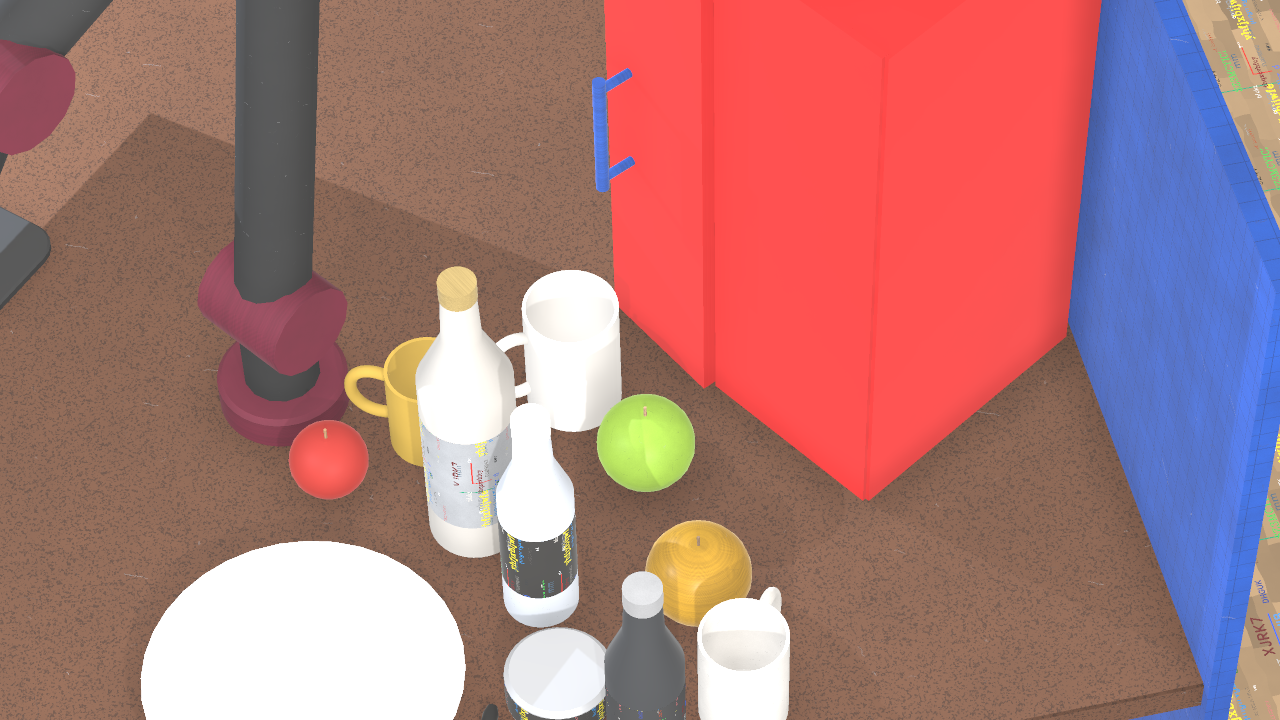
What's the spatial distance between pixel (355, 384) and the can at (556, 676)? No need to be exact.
0.3 metres
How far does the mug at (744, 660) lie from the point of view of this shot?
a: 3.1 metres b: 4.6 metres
a
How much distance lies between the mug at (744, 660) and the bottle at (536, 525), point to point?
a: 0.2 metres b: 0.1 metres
a
